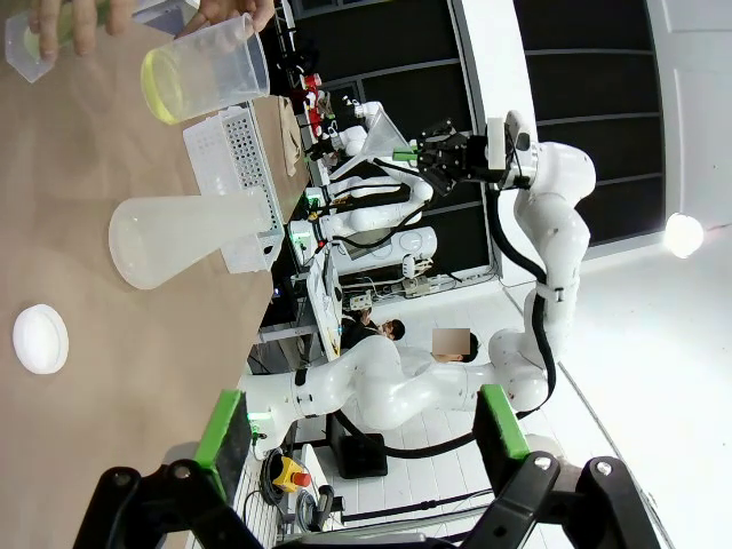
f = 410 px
**Question:** Tell me the distance between the camera and point (276, 157). Reply in plain English.
**Answer:** Approximately 6.0 feet.

**Question:** Tell me the distance between the camera and point (580, 333). Reply in plain English.
**Answer:** Approximately 12.8 feet.

**Question:** Tell me the distance between the camera and point (224, 181). Reply in plain English.
**Answer:** Approximately 2.1 feet.

**Question:** Tell me the distance between the camera and point (498, 48). Reply in plain English.
**Answer:** Approximately 12.2 feet.

**Question:** Tell me the distance between the camera and point (553, 132). Reply in plain English.
**Answer:** Approximately 14.0 feet.

